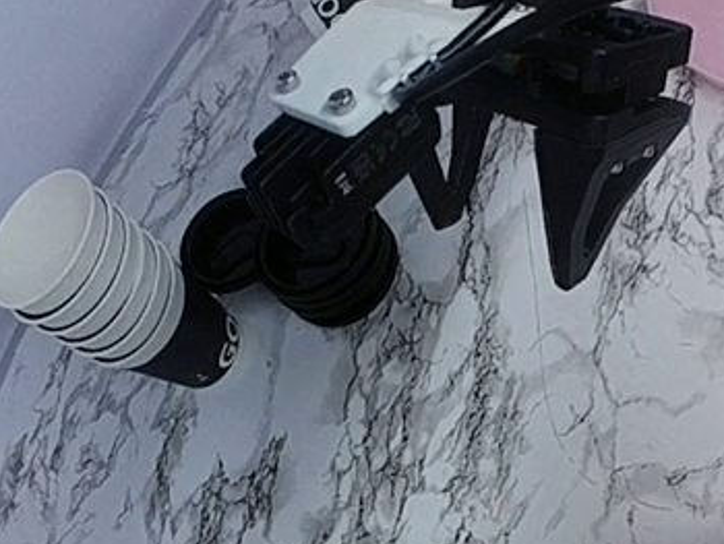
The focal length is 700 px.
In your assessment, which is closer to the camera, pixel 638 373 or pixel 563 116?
pixel 563 116

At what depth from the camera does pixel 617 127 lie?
0.194 m

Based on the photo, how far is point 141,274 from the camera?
40.1 cm

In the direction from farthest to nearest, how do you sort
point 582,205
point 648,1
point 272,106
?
point 272,106 > point 648,1 > point 582,205

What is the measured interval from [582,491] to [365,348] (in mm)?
178

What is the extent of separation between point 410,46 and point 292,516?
0.357m

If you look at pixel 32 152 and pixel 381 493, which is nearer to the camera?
pixel 381 493

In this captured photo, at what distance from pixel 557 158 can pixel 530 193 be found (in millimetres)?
277

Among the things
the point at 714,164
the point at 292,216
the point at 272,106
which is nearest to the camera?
the point at 292,216

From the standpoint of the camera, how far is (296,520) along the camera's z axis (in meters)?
0.453

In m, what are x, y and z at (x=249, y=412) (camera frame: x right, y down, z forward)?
(-0.083, 0.101, 0.500)

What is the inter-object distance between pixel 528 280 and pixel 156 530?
0.331m

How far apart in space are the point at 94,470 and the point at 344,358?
24.0 centimetres

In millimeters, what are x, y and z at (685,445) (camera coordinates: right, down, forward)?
(190, 103, 373)

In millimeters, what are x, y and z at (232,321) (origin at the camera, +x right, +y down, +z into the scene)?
(-96, 36, 511)

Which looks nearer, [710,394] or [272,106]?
[710,394]

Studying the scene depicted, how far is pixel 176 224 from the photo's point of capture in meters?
0.604

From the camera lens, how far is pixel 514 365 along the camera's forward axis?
0.437 m

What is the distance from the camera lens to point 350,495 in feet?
1.460

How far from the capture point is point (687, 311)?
0.405m

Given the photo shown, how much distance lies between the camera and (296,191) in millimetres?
179

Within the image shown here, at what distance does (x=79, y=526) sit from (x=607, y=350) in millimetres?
434

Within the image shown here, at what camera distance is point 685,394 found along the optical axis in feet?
1.266
